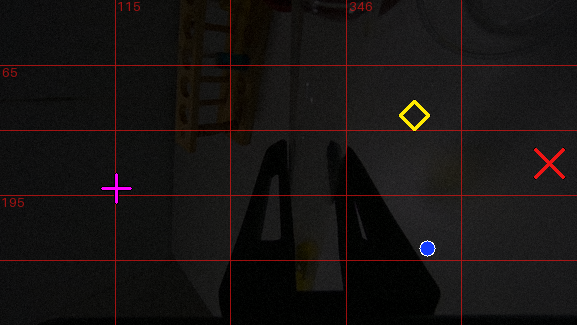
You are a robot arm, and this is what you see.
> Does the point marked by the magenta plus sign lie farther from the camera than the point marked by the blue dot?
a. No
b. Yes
b
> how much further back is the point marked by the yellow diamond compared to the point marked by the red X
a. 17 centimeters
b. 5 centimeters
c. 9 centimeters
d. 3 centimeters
b
